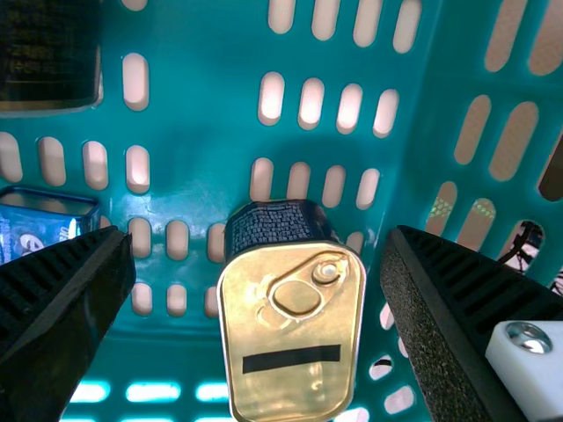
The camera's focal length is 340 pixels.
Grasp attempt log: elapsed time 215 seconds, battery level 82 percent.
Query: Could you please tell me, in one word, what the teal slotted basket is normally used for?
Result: Storage
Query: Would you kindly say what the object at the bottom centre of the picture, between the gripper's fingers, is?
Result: It is a rectangular tin can with rounded corners and a gold-coloured pull-ring lid.
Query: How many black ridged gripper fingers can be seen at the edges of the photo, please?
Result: Two fingers
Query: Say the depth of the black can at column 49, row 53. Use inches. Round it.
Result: 4
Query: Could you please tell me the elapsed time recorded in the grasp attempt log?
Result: The recorded elapsed time is 215 seconds.
